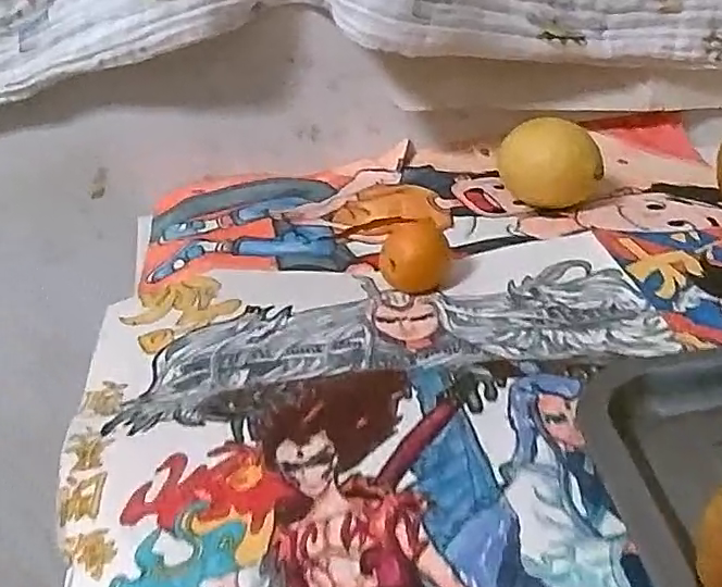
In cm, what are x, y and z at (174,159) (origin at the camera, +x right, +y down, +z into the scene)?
(-12.9, -9.2, 53.6)

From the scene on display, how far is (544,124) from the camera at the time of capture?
18.23 inches

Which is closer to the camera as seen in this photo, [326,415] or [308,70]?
[326,415]

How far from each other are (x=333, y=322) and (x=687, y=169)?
30.0 centimetres

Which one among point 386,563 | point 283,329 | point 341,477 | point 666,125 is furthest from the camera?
point 666,125

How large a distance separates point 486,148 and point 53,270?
317 millimetres

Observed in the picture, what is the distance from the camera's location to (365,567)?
0.235m

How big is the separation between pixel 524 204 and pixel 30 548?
502mm

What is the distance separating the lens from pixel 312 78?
1.728 ft

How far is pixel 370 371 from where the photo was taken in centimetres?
32.2

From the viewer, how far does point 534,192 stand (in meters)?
0.462

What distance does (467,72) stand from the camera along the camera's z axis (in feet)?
1.672

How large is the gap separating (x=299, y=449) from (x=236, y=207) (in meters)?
0.259

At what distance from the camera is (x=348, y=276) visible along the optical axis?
41.5cm

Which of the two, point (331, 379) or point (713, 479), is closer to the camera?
point (713, 479)

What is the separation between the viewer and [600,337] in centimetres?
33.8

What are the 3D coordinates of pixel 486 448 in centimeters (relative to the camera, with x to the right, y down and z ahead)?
(4.2, 5.3, 26.8)

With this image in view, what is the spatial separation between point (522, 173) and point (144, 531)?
30.5cm

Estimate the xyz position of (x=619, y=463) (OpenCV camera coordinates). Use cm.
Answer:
(8.1, 5.3, 24.0)

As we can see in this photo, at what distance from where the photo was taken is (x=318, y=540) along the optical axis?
244 millimetres

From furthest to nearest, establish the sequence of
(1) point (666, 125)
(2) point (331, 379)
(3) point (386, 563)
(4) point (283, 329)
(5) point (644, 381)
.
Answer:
(1) point (666, 125) > (4) point (283, 329) > (2) point (331, 379) > (5) point (644, 381) > (3) point (386, 563)

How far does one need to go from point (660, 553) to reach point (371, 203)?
0.328 meters

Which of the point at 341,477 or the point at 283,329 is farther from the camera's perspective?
the point at 283,329
